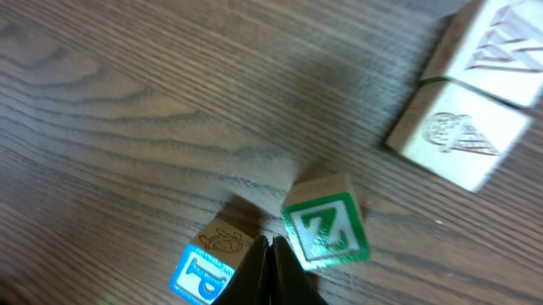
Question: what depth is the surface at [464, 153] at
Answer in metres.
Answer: It's 0.095 metres away.

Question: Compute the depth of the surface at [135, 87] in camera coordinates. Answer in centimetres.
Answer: Roughly 15.5 centimetres.

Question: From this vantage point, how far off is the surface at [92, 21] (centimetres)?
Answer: It's 15.5 centimetres away.

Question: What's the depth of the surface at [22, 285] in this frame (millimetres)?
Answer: It's about 206 millimetres away.

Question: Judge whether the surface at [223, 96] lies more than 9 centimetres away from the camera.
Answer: yes

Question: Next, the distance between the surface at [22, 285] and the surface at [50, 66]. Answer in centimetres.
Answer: About 16.7 centimetres apart.

